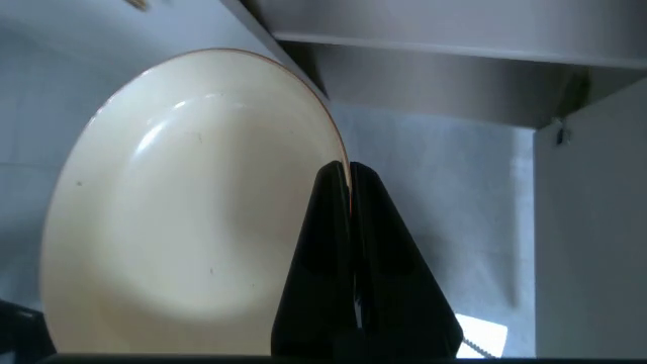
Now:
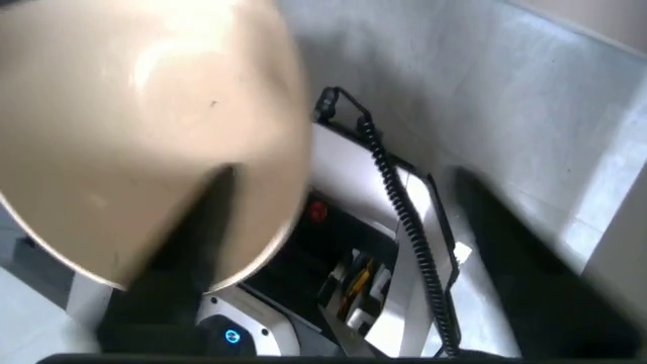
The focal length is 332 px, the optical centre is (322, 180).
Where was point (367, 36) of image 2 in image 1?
hidden
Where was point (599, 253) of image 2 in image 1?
[537, 282]
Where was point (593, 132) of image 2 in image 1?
[500, 184]
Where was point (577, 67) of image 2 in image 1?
[464, 140]
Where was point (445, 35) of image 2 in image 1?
[360, 144]
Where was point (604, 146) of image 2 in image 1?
[512, 192]
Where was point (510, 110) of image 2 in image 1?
[429, 185]
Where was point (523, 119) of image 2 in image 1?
[442, 189]
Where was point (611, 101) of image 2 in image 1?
[500, 158]
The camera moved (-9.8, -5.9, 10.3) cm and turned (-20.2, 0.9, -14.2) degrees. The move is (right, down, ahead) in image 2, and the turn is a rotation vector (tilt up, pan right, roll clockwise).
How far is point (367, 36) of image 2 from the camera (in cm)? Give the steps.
In image 1: hidden, so can't triangulate
Depth by eye ≈ 65.5 cm
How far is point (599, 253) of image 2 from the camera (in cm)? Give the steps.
In image 1: (537, 282)
Lens distortion: small
With the camera's turn undone = (537, 282) rotated by (20.2, -0.9, 14.2) degrees = (500, 207)
Disparity in x = 500 - 599 = -99 px
Pixels from centre = 500 - 322 = 178 px
Depth = (focal length · move right - pixels from centre · move ahead) / disparity = (332 · (-9.8) - 178 · 10.3) / (-99) = (-3253.6 - 1833.4) / (-99) = -5087 / (-99) = 51.4 cm
